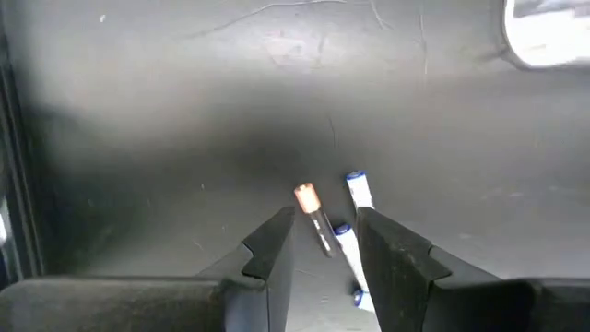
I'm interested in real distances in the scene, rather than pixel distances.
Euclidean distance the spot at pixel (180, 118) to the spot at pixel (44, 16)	6.9 cm.
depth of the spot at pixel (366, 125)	16.1 cm.
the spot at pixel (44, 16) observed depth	12.9 cm.
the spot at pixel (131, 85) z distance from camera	13.9 cm.
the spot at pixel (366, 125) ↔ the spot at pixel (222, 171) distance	8.0 cm.
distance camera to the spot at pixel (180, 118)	14.6 cm.
